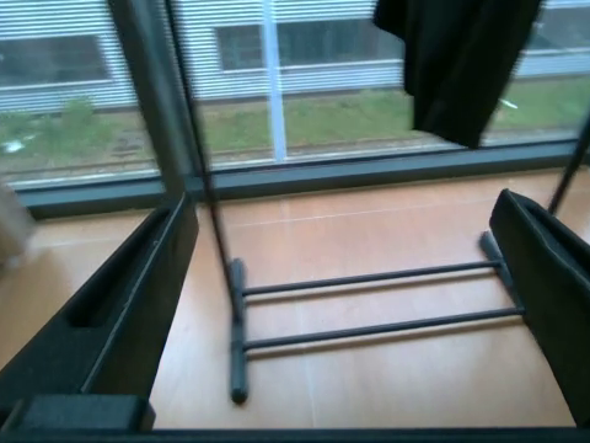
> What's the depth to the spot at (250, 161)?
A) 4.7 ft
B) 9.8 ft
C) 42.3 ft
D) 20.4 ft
A)
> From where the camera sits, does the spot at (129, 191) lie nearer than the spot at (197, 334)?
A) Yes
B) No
B)
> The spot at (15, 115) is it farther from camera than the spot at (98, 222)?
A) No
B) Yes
A)
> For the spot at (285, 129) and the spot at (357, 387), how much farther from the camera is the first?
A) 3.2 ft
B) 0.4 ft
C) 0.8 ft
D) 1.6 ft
D)
